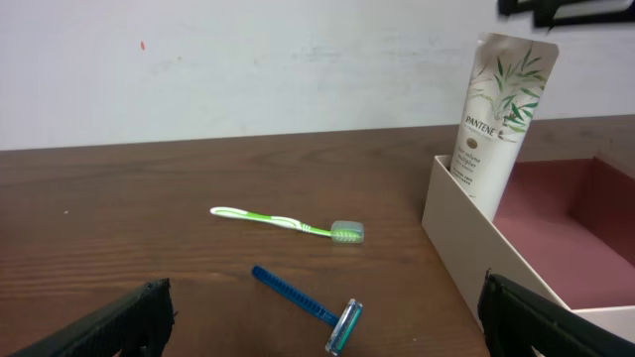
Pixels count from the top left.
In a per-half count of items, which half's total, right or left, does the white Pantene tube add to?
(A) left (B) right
(B) right
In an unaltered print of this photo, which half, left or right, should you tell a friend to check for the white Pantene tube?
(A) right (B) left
(A) right
